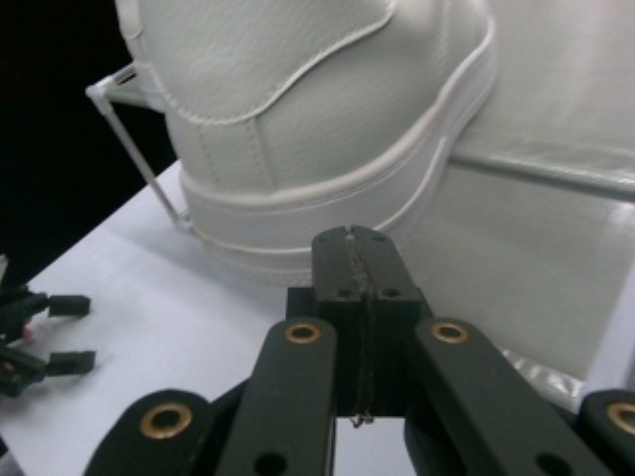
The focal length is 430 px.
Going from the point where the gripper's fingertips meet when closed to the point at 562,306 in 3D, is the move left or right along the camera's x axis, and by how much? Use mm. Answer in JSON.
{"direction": "right", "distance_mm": 183}

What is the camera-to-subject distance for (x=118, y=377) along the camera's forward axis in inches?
15.97

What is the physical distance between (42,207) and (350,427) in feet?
4.09

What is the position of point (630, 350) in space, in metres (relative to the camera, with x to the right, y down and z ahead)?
(0.217, 0.078, 0.301)

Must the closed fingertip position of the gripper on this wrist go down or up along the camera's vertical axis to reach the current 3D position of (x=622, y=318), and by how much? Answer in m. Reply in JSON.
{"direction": "down", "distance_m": 0.053}

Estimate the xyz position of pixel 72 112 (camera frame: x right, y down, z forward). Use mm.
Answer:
(-694, -357, 1202)

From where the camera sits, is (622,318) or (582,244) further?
(582,244)

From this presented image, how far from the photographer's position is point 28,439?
38.3 cm

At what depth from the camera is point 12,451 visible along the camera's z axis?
0.38 meters

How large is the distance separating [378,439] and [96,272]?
0.40 metres

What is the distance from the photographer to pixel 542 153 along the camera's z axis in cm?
18.7

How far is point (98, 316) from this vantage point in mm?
471

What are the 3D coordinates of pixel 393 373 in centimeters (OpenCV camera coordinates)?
(1.4, 2.5, 8.0)

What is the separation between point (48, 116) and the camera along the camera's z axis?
116.2 cm

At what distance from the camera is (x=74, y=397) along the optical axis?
40.3cm

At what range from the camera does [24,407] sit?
0.41m

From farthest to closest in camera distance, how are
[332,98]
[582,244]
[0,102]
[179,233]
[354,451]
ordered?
[0,102], [179,233], [582,244], [354,451], [332,98]

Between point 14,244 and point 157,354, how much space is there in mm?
1063

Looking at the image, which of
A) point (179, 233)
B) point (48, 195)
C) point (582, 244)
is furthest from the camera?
point (48, 195)

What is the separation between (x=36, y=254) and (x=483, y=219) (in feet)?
4.28

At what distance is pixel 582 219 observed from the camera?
38.9 centimetres

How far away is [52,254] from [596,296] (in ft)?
4.62

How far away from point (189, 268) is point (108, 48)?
3.364 ft

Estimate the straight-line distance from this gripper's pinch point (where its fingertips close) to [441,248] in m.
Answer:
0.31

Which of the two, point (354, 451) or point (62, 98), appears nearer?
point (354, 451)

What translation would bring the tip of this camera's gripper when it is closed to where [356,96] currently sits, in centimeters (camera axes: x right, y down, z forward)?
(0.8, -6.2, 5.7)

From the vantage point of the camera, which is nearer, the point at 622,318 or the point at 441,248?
the point at 622,318
